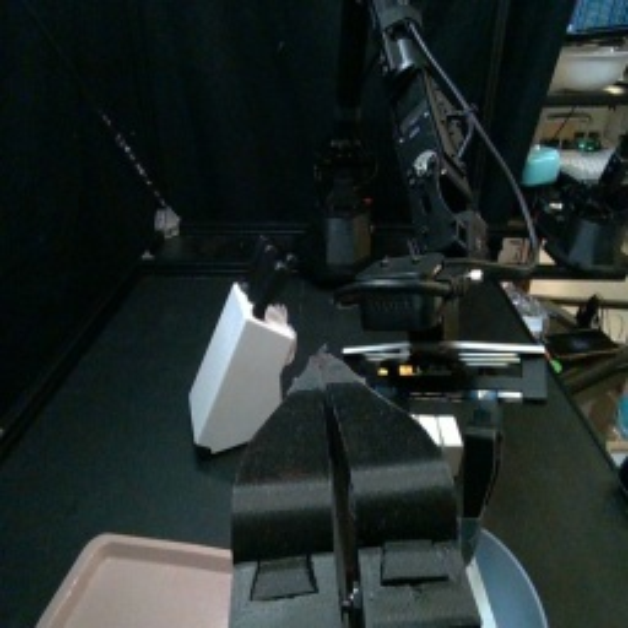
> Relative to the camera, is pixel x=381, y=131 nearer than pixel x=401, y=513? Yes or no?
no
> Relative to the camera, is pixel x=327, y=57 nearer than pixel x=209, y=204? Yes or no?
yes
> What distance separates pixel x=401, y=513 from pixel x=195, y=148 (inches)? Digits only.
40
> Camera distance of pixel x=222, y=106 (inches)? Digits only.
37
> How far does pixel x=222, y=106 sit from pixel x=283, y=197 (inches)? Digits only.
9
